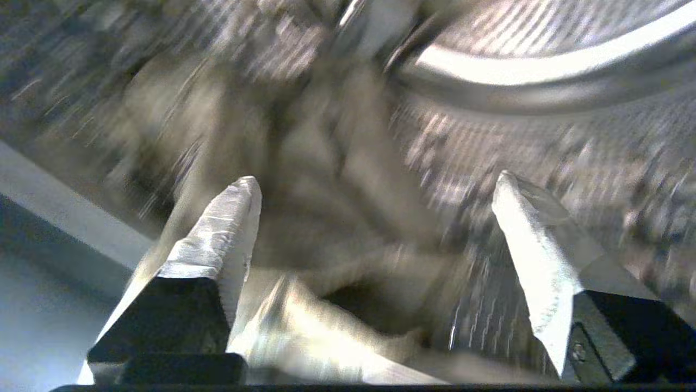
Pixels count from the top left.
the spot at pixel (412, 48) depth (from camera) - 48 cm
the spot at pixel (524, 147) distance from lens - 43 cm
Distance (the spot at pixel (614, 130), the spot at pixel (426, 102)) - 22 cm
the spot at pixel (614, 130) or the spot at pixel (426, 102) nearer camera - the spot at pixel (614, 130)
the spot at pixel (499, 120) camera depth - 46 cm
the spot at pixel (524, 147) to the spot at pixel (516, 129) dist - 3 cm
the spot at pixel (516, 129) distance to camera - 45 cm
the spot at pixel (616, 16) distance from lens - 40 cm
